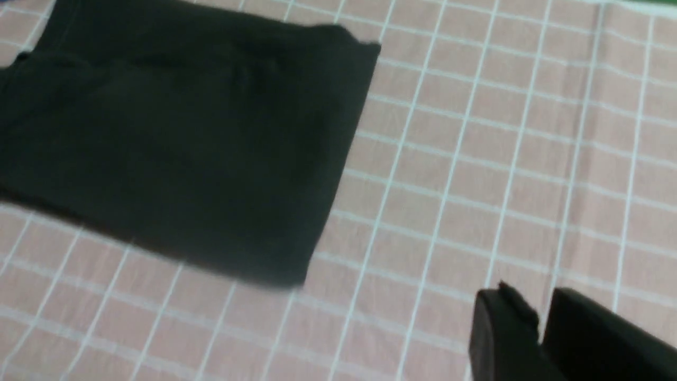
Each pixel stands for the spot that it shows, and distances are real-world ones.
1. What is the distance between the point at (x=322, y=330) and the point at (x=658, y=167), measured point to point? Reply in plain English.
roughly 31.0 cm
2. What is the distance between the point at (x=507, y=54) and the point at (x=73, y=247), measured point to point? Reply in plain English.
roughly 42.0 cm
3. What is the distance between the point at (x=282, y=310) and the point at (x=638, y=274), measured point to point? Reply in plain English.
roughly 28.1 cm
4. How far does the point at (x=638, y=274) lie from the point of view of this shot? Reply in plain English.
Roughly 37.7 cm.
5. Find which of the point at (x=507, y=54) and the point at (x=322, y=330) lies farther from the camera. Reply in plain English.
It's the point at (x=507, y=54).
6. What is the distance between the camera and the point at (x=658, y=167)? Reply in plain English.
The point at (x=658, y=167) sits about 40.5 cm away.
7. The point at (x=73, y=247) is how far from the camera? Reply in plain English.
Maybe 40.6 cm.
